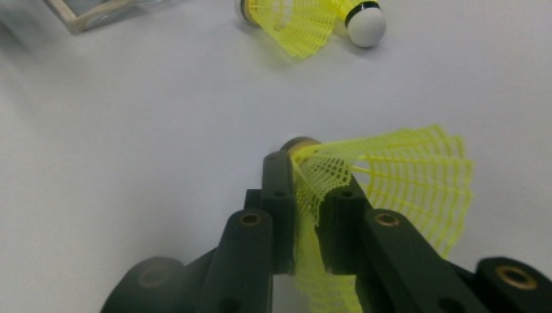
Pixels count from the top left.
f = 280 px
Input: What is the distance between the camera and the spot at (263, 54)? Say it as you would aloud.
Output: twenty-one centimetres
Input: Camera distance of the spot at (318, 265)? Say it as you would aloud.
Output: nine centimetres
Input: Which is at a greater distance from the camera, the spot at (251, 298) or the spot at (65, 134)?
Output: the spot at (65, 134)
Input: Can you measure the spot at (128, 38) to the spot at (26, 121)? Say it as you would aloud.
Output: ten centimetres
Input: Tell me if the spot at (26, 121) is nearer to the camera than 40 centimetres. Answer yes or no.
Output: yes
